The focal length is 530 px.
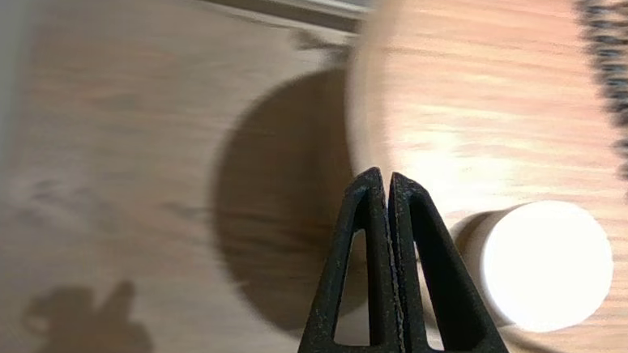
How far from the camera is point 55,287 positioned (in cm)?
93.3

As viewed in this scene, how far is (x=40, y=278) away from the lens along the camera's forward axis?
934mm

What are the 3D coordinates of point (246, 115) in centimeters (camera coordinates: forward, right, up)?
(103.3, -12.5, 11.6)

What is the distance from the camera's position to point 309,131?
1028mm

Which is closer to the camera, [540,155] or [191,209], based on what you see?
[540,155]

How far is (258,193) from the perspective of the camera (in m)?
1.00

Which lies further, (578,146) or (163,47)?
(163,47)

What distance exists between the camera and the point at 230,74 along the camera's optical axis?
1047mm

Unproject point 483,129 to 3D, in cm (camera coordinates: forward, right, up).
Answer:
(35.2, 11.4, 3.2)

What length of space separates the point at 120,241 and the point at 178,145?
204mm

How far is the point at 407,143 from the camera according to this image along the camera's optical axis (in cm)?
33.7

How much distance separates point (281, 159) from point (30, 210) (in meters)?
0.45

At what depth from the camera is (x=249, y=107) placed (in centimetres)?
103.7

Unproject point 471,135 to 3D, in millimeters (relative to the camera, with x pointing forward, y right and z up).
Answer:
(350, 106, 27)

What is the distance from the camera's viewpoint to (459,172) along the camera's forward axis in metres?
0.35

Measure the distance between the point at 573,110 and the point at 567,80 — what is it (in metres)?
0.02

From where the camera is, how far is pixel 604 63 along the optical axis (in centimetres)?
37.4

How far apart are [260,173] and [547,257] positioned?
748mm

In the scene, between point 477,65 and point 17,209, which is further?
point 17,209

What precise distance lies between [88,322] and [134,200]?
0.741ft

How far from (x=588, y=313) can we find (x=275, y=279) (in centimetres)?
71.1
